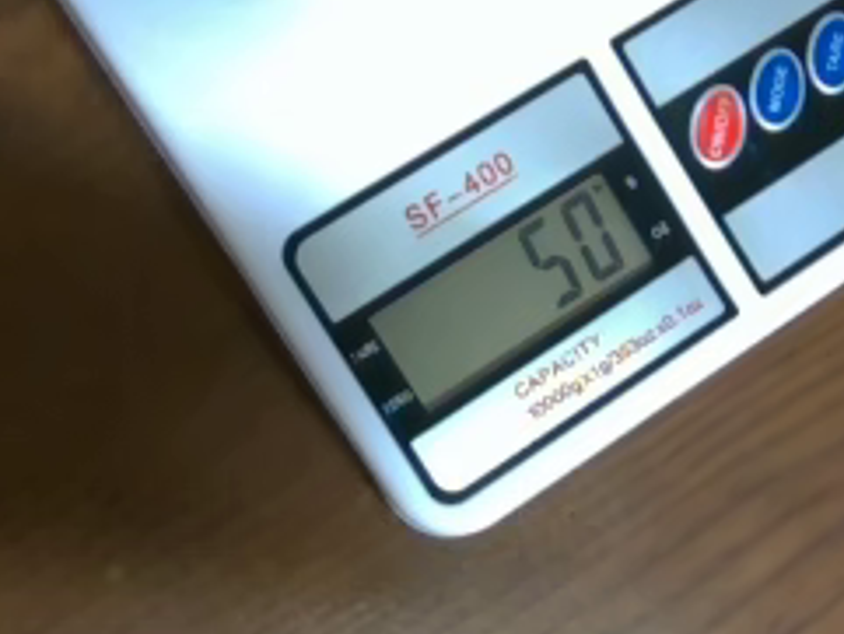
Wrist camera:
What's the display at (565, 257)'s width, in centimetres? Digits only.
1.9
